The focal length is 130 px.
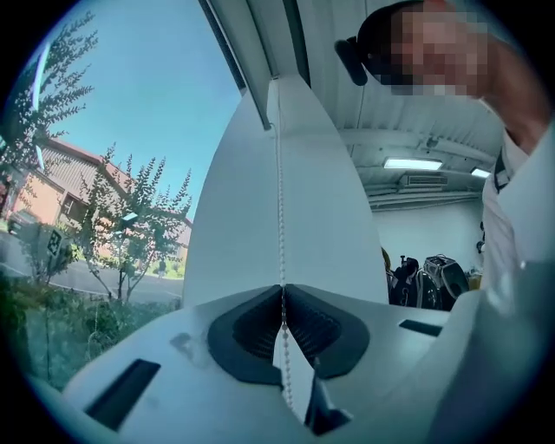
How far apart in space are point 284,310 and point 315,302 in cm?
3.9

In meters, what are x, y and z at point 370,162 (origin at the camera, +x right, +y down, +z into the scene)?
(1.433, -0.939, 1.712)

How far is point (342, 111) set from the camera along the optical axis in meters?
1.115

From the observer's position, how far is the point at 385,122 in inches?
43.80

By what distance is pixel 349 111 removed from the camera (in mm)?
1099

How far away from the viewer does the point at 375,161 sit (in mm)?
1683

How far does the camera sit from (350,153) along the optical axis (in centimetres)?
162.8

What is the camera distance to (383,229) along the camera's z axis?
222.0 centimetres

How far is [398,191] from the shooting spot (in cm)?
196.8

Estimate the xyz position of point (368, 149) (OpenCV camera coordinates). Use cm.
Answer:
(126.0, -103.5, 151.5)

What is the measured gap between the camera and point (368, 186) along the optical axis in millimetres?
2160

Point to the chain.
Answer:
(279, 200)
